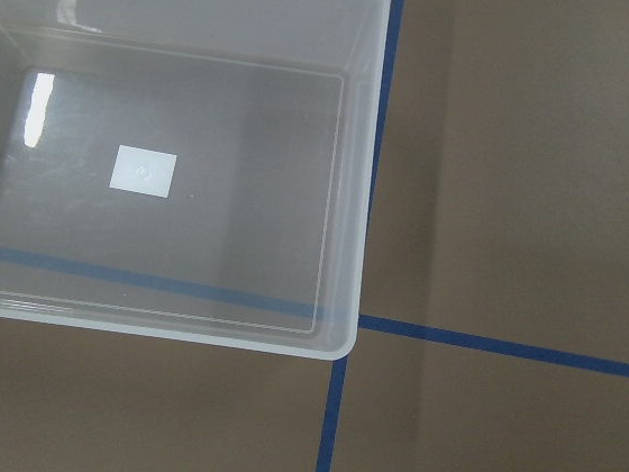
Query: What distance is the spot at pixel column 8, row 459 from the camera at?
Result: The camera is 349mm from the spot at pixel column 8, row 459.
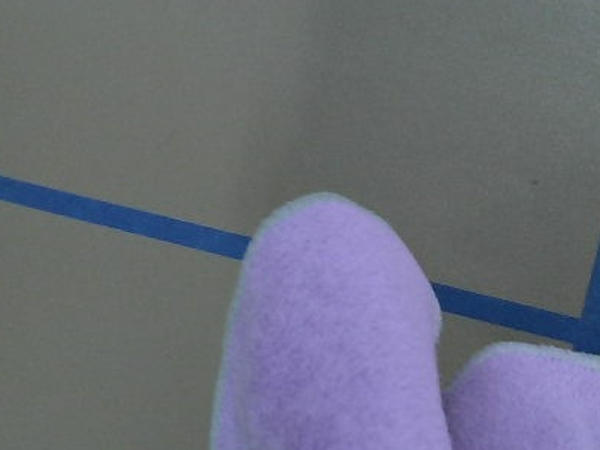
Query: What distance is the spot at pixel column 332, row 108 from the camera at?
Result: The camera is 281mm from the spot at pixel column 332, row 108.
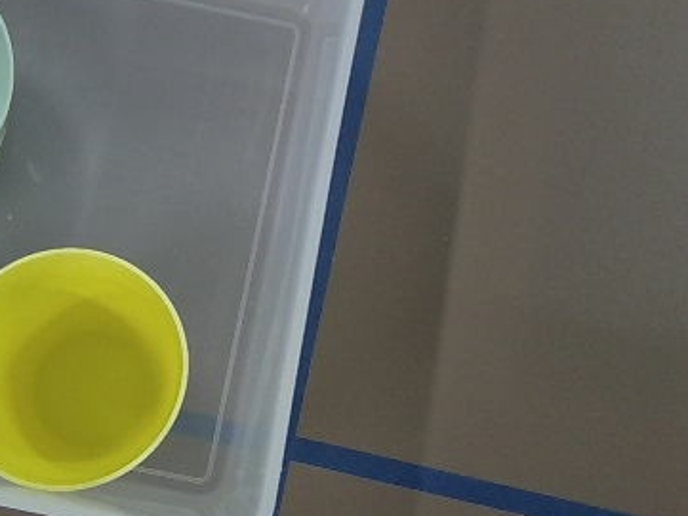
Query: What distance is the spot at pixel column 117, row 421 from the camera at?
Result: The camera is 348mm from the spot at pixel column 117, row 421.
